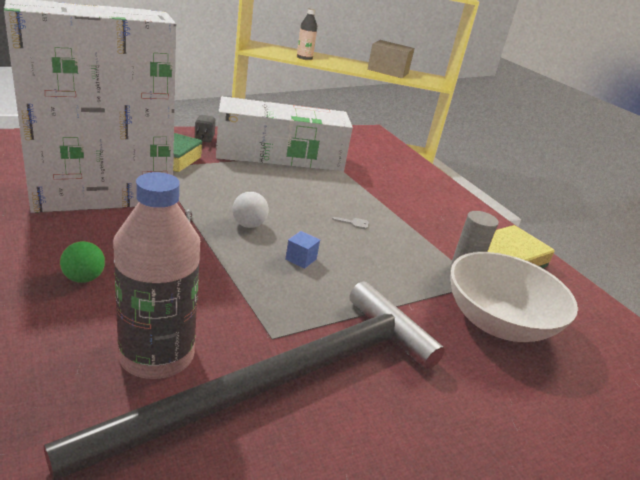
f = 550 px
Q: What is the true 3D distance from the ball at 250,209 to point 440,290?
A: 24.1 centimeters.
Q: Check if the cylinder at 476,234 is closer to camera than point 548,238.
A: Yes.
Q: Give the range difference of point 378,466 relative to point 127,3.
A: -242.8 centimeters.
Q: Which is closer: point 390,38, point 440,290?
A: Point 440,290.
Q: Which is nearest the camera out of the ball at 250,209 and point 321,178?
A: The ball at 250,209.
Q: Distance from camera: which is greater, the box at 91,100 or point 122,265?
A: The box at 91,100.
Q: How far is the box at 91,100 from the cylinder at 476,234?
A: 45.3 centimeters.
